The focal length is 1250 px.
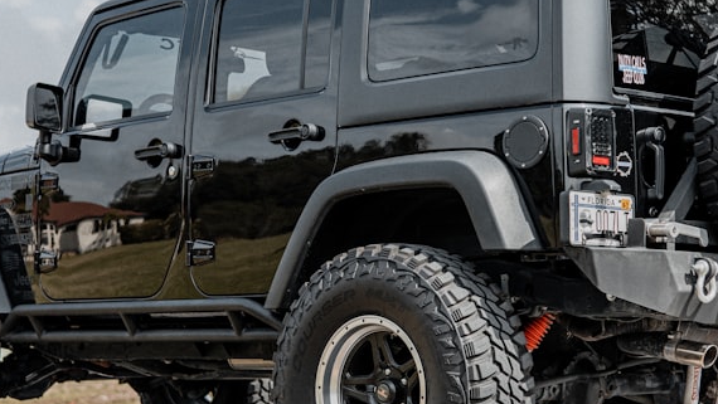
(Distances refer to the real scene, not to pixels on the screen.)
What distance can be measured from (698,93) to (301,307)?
174 cm

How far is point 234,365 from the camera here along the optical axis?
612cm

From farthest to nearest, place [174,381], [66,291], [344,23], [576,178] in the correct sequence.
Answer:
[174,381], [66,291], [344,23], [576,178]

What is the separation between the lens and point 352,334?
191 inches

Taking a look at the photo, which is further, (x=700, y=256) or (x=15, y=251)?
(x=15, y=251)

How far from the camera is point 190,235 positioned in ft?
19.3

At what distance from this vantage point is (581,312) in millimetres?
4726

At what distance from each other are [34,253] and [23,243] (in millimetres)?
156

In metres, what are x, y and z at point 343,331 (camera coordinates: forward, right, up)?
(4.83, -0.06, -0.50)

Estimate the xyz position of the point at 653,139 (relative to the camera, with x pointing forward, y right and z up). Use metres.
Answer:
(4.74, 1.12, 0.24)

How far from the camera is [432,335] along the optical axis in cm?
450

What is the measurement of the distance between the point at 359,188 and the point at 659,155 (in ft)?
3.81

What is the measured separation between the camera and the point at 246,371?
6.23m

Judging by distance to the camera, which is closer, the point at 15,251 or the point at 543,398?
the point at 543,398

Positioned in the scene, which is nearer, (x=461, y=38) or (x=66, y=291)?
(x=461, y=38)

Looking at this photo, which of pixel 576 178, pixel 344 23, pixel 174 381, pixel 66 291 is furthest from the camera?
pixel 174 381

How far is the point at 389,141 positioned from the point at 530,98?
677mm

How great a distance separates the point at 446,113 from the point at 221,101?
4.60 feet

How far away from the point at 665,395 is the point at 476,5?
2.02 meters

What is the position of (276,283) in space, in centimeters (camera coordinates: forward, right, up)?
(531, -35, -35)

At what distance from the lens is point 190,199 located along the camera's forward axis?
5.88 meters

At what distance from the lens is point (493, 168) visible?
15.2 feet

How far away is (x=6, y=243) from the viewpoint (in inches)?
275
